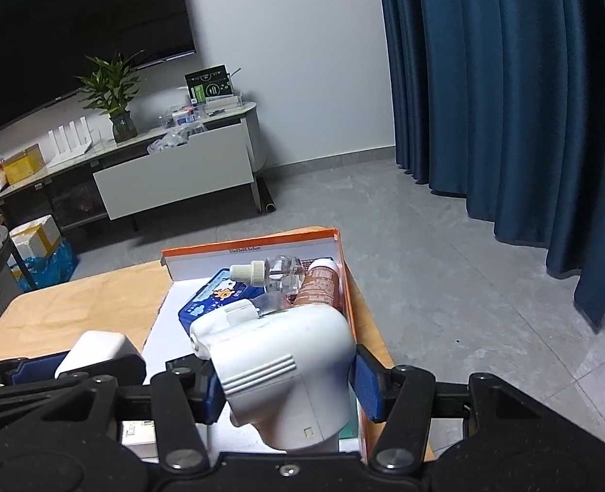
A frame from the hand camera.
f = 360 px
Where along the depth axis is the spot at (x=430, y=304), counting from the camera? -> About 36.5 inches
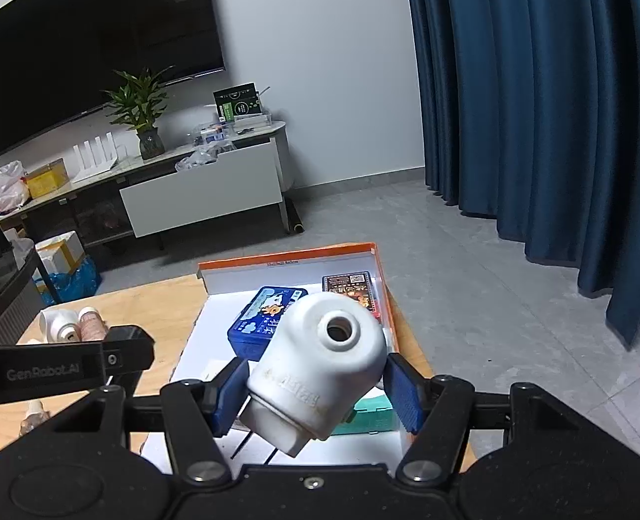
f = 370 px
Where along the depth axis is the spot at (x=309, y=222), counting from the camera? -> About 65.2 inches
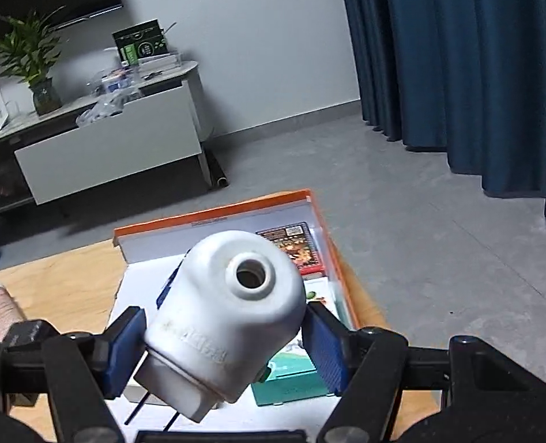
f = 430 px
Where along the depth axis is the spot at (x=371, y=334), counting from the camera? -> About 4.1 inches
